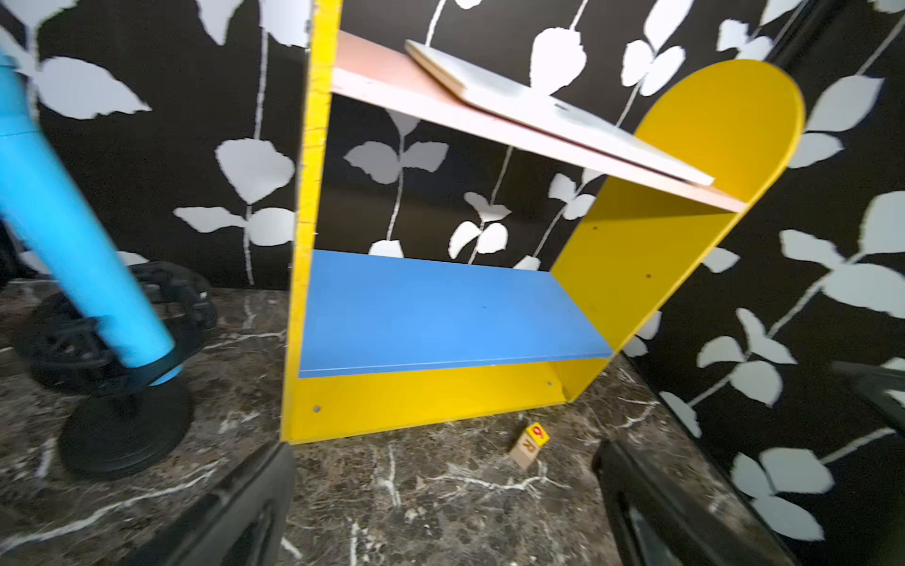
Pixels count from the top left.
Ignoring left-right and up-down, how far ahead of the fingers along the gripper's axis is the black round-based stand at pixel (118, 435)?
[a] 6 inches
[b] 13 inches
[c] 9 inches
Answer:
a
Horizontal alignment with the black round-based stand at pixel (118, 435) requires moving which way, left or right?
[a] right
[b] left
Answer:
b
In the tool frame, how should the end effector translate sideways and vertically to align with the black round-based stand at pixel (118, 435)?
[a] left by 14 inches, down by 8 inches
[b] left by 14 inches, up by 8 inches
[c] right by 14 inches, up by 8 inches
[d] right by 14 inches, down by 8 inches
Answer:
a
